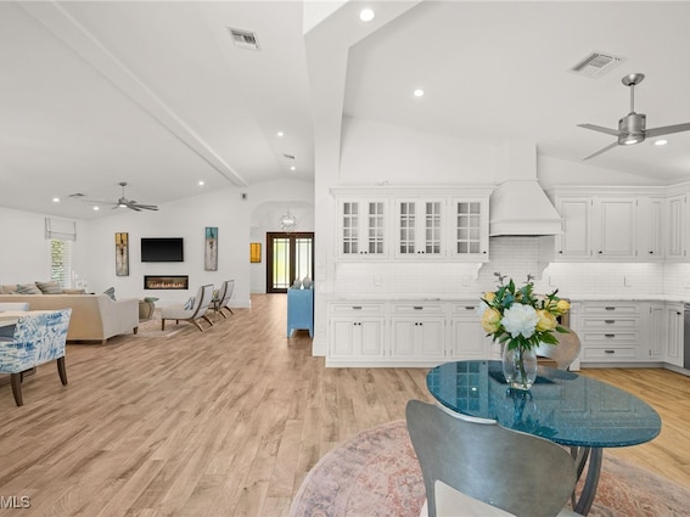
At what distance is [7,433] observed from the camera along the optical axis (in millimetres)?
2920

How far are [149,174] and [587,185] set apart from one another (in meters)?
7.88

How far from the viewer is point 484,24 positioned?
9.03 feet

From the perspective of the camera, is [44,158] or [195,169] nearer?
[44,158]

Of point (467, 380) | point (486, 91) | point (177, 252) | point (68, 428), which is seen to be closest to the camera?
point (467, 380)

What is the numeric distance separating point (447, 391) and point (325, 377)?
110 inches

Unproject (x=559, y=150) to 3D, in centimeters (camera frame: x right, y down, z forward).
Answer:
(274, -139, 484)

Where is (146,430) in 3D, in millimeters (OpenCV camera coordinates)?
(-1652, 1426, 3051)

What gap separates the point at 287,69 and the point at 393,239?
2.42 meters

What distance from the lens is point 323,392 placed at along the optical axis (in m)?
3.96

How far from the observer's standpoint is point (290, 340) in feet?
21.4

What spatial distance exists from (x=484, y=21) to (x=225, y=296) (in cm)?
778

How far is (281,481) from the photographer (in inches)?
93.6

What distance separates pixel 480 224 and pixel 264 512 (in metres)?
4.17

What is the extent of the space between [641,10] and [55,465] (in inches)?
192

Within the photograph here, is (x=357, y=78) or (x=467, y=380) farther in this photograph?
(x=357, y=78)

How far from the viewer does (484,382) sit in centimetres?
202

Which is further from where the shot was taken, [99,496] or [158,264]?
[158,264]

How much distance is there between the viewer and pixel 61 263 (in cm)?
972

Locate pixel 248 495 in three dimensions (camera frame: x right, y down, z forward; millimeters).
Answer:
(-581, 1429, 2226)

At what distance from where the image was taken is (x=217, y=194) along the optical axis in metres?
10.3

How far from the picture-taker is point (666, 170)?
15.4 feet

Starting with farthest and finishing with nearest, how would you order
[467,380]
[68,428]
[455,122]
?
[455,122]
[68,428]
[467,380]
